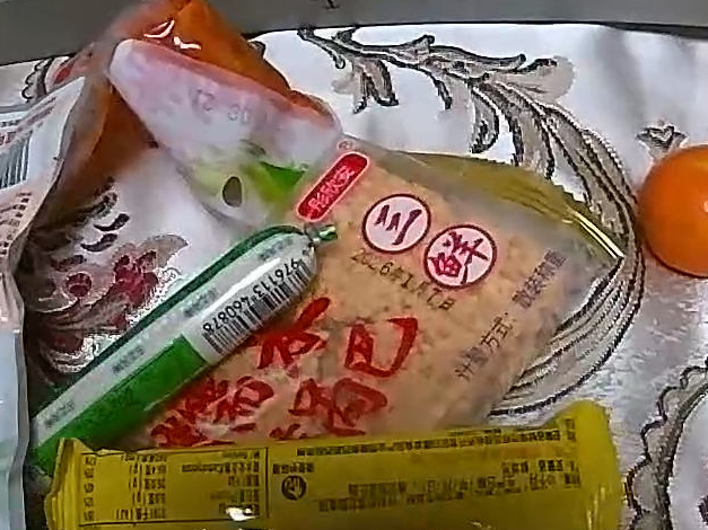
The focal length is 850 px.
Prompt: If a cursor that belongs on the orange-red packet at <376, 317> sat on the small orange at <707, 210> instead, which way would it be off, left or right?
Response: Right.

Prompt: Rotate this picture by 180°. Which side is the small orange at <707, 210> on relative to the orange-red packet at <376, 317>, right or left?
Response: Left.

